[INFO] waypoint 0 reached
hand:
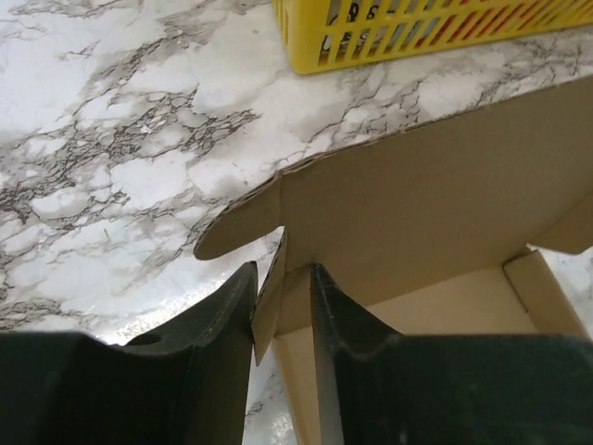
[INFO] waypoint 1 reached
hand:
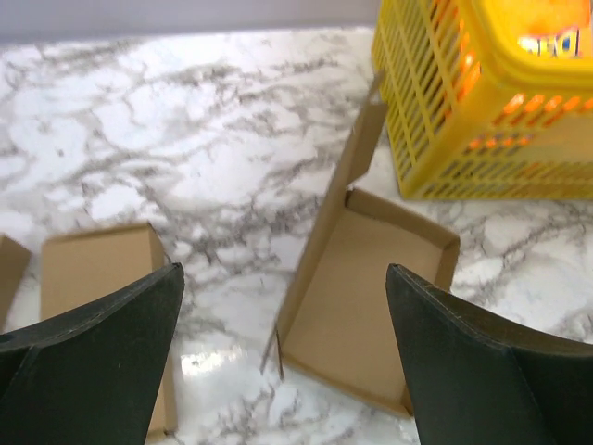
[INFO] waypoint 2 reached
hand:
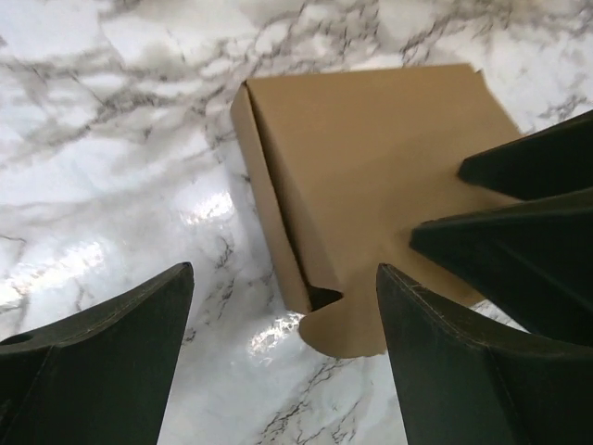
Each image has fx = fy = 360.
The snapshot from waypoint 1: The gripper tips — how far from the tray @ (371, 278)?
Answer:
270 millimeters
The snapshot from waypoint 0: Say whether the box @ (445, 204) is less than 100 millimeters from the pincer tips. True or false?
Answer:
true
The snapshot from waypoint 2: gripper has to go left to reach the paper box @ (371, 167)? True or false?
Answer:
false
